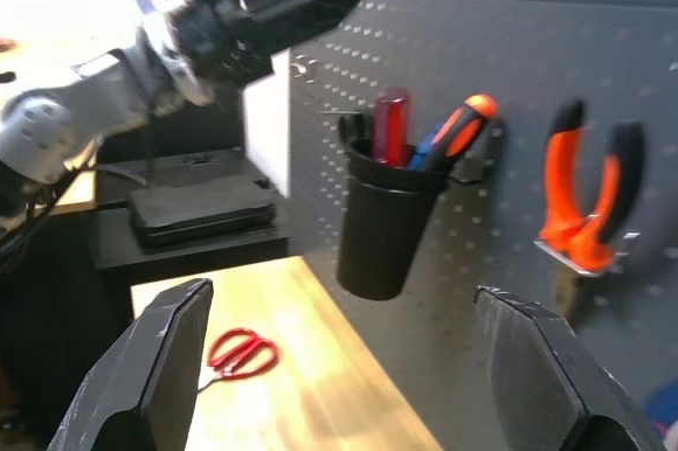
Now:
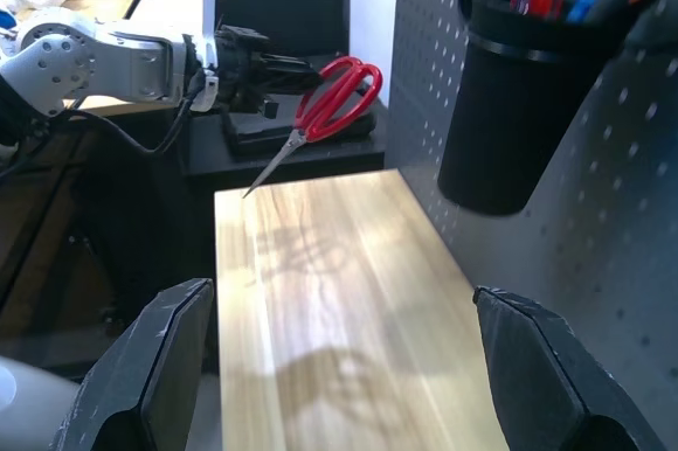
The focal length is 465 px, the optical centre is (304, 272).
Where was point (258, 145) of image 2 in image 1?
[170, 236]
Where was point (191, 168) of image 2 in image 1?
[103, 262]
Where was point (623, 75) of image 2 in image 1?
[456, 194]
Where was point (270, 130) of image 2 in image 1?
[180, 222]
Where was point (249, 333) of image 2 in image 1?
hidden
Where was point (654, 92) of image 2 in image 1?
[475, 208]
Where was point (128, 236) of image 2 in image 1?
[35, 333]
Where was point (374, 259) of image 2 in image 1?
[288, 338]
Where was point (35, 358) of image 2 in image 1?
out of view
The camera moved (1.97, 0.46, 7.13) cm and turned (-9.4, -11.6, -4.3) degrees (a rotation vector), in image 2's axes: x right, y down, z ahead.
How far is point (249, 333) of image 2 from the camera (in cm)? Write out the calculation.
Same point in image 1: hidden, so can't triangulate
Depth ≈ 49.1 cm
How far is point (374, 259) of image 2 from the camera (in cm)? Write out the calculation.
Same point in image 1: (288, 338)
Lens distortion: small
Without the rotation = (288, 338) rotated by (9.4, 11.6, 4.3) degrees = (381, 264)
Disparity in x = 381 − 374 = 7 px, too small to triangulate
Depth ≈ 58.1 cm
